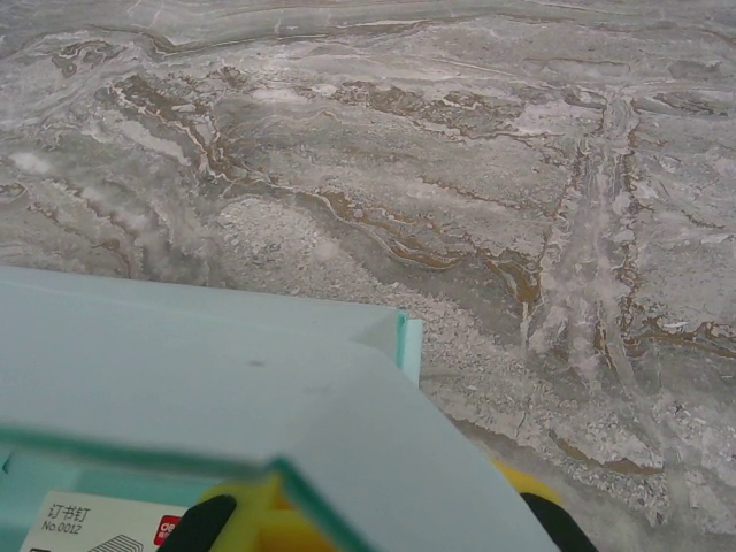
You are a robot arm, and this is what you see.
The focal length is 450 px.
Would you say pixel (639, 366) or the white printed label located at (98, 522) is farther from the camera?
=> Pixel (639, 366).
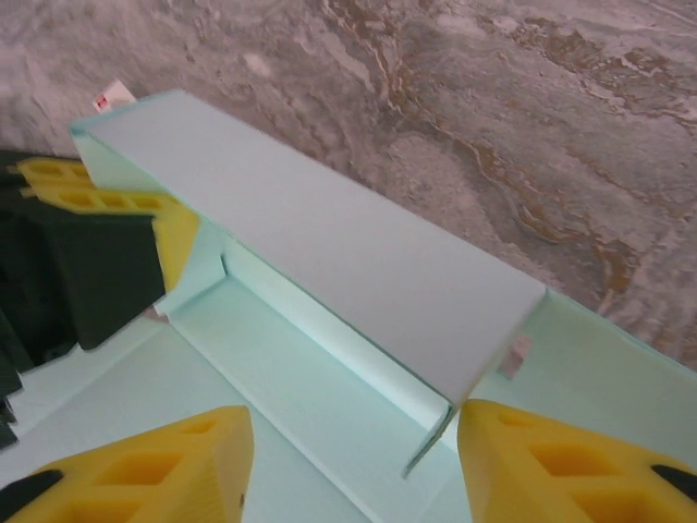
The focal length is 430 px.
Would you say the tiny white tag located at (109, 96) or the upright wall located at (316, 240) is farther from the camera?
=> The tiny white tag.
